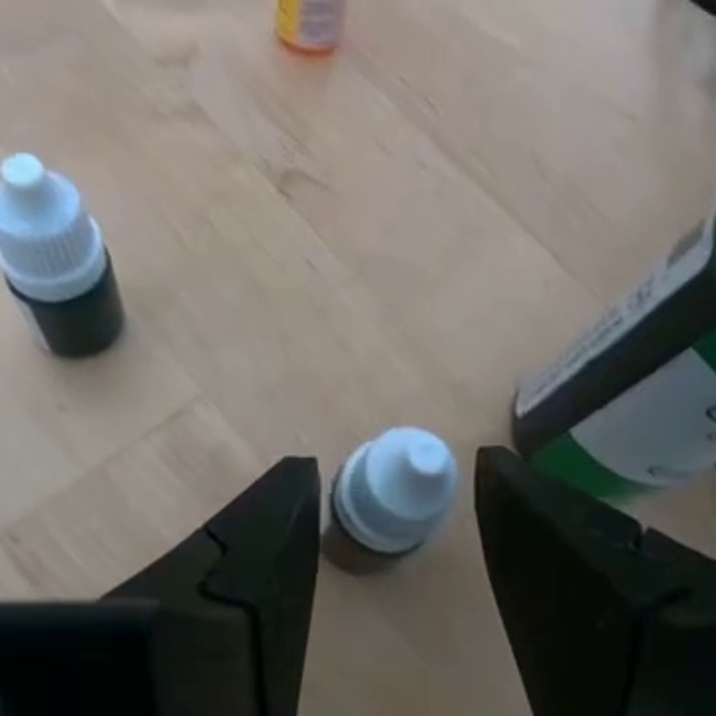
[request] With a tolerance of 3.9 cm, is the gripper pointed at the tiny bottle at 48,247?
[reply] No.
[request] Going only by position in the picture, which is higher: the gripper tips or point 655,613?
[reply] The gripper tips.
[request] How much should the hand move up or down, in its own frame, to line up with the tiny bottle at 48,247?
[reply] 3.7 cm up.
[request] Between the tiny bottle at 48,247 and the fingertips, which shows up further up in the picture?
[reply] The tiny bottle at 48,247.
